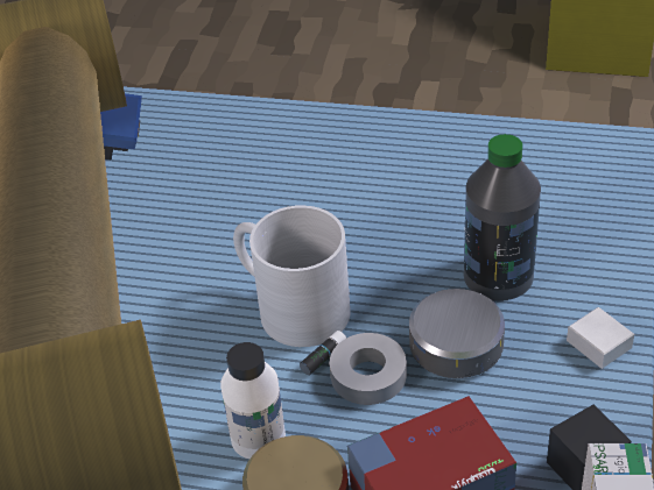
How far does the camera sit from point column 89, row 27? Answer in inches.
26.3
Compute the depth of point column 468, row 140 in camera coordinates. Answer in inches.
51.4
please estimate depth for the bottle at column 251, row 399
Answer in inches.
37.8
